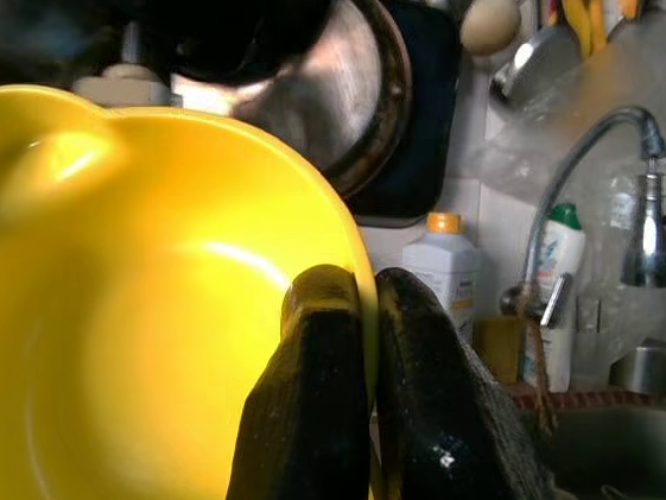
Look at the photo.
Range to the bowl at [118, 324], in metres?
0.141 m
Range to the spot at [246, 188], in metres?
0.123 m
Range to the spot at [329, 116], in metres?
0.499 m
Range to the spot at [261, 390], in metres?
0.067 m
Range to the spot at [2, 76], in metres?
0.418 m
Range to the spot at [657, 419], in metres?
0.625 m
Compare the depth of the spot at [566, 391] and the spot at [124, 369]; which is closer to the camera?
the spot at [124, 369]
